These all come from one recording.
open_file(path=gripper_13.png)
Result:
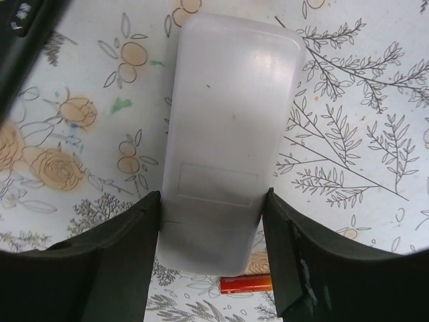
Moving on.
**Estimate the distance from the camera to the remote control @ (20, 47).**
About 4.6 inches from the camera.

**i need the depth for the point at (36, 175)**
The camera is 6.1 inches from the point at (36, 175).

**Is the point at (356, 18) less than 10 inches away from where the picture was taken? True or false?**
true

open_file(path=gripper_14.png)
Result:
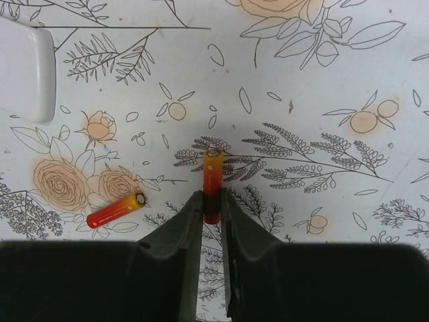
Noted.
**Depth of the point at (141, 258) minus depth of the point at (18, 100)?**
About -4.1 inches.

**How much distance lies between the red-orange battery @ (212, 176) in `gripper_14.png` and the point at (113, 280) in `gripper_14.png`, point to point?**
Roughly 4.2 inches in a straight line.

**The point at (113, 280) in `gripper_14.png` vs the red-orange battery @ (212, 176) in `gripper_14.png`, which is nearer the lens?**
That would be the point at (113, 280) in `gripper_14.png`.

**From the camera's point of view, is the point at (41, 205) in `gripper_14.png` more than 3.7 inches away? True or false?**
true

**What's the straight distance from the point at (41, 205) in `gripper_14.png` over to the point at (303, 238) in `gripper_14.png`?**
It's about 6.9 inches.

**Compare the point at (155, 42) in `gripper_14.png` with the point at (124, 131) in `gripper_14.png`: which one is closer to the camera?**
The point at (155, 42) in `gripper_14.png` is closer to the camera.

